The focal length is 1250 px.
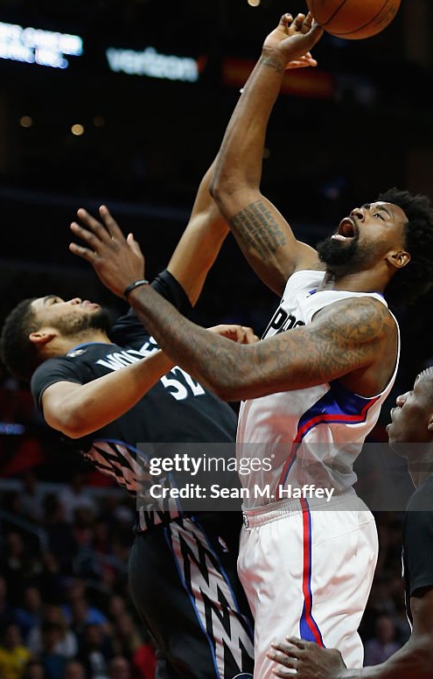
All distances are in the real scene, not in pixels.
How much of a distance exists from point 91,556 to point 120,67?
33.2 ft

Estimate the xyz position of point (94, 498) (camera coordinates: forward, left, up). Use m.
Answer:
(15.51, 1.50, -1.96)

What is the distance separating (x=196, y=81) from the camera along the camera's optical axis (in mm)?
21550

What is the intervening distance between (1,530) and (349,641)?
10.5 meters

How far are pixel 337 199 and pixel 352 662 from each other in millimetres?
20143

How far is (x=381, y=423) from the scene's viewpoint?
27.7ft

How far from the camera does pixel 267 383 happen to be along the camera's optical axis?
11.3ft

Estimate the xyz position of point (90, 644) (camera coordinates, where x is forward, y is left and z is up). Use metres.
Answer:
(11.16, 1.12, -2.71)

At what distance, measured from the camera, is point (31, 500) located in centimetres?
1396

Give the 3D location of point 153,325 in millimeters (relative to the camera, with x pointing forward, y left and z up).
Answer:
(3515, 177, 38)

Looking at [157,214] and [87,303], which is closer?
[87,303]

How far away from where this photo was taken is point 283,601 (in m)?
3.57

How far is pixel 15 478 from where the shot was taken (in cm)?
1487

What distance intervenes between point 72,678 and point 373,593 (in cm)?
417

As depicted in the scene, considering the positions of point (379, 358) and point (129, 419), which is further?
point (129, 419)

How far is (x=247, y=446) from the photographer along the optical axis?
3771 mm

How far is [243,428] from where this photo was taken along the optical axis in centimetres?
383

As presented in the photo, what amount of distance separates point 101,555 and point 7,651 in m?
2.86

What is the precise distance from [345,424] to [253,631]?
751 millimetres

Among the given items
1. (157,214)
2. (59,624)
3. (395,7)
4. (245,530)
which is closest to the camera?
(245,530)

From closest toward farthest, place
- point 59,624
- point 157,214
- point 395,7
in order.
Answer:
point 395,7
point 59,624
point 157,214

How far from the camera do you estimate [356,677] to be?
10.7 ft

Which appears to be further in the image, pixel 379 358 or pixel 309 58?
pixel 309 58
